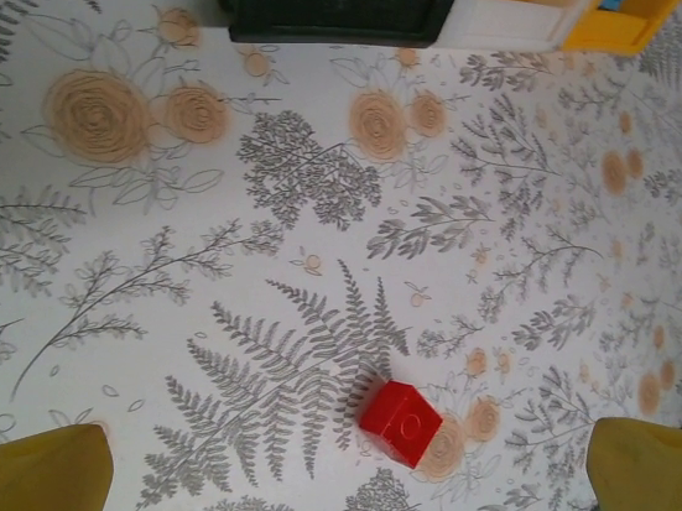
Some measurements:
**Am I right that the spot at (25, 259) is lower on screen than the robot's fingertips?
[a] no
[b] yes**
a

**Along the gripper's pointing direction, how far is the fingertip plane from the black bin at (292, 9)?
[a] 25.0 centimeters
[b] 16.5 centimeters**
b

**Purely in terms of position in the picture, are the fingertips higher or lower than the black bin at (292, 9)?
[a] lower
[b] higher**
a

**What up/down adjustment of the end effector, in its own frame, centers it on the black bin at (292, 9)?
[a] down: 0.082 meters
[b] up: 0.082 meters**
b

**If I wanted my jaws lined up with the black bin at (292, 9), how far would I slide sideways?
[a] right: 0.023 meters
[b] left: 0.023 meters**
b

